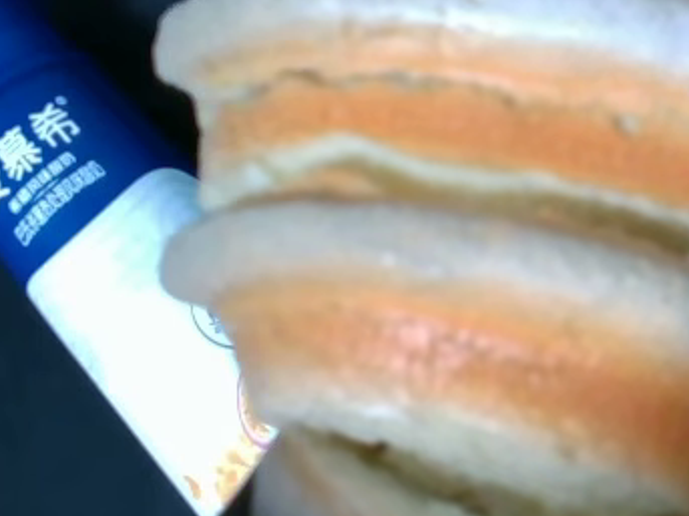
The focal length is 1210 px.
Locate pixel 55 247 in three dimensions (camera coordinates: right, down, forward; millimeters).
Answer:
(-60, -2, 262)

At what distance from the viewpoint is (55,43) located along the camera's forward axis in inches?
10.89

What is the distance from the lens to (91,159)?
0.263m

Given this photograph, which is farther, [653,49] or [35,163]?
[35,163]

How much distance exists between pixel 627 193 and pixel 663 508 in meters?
0.021

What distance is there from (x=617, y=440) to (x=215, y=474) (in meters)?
0.181

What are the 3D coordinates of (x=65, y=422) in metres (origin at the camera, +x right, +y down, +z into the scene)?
(-0.066, 0.039, 0.304)

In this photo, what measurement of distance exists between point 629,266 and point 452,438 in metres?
0.016

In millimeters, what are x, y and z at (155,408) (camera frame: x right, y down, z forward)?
(-38, 31, 257)

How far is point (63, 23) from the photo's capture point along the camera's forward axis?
0.306 metres

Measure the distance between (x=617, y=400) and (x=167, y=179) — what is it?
19.5 centimetres

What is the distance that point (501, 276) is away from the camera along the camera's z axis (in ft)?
0.253

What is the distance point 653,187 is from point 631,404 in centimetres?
1.4

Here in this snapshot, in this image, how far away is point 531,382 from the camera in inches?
3.03

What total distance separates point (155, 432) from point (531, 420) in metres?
0.191

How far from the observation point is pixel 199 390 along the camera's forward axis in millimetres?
251

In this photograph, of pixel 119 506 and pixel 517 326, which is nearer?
pixel 517 326

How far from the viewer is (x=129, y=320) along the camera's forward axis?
25.7 centimetres

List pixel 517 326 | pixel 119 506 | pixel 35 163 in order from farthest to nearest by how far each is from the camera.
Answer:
1. pixel 119 506
2. pixel 35 163
3. pixel 517 326

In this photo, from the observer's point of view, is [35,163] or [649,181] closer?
[649,181]

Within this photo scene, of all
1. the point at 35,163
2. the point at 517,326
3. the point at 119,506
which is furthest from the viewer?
the point at 119,506

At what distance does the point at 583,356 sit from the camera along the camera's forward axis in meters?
0.077

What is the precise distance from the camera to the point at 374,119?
0.270 feet
